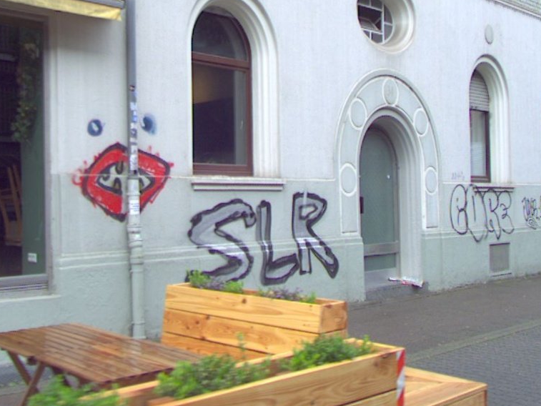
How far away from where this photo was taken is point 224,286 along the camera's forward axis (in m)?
7.74

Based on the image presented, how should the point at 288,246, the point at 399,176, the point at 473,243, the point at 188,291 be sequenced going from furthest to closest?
the point at 473,243, the point at 399,176, the point at 288,246, the point at 188,291

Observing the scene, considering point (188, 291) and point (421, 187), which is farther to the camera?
point (421, 187)

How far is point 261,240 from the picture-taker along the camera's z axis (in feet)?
27.1

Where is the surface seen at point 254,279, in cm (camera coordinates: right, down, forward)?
(-20, 84, 809)

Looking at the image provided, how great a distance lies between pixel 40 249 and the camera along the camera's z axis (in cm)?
639

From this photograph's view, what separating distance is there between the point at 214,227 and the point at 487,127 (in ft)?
25.7

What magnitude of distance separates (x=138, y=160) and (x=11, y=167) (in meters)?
1.44

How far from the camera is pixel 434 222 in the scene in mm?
11186

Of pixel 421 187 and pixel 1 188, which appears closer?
pixel 1 188

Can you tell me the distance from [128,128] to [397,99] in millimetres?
4904

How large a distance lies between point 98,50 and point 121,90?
440 mm

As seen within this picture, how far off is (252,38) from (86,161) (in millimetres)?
2968

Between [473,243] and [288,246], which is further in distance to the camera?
[473,243]

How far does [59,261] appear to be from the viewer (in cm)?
626

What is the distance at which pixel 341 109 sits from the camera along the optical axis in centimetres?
951

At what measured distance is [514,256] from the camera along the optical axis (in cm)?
1300

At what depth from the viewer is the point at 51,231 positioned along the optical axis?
20.6 ft

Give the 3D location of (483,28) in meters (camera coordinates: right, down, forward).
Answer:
(3.51, -2.81, 12.49)

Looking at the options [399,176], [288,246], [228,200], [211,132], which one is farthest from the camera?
[211,132]

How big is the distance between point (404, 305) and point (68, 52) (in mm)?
5466

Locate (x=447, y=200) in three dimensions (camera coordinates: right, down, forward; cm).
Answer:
(267, -4, 1148)

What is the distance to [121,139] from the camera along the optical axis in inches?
269
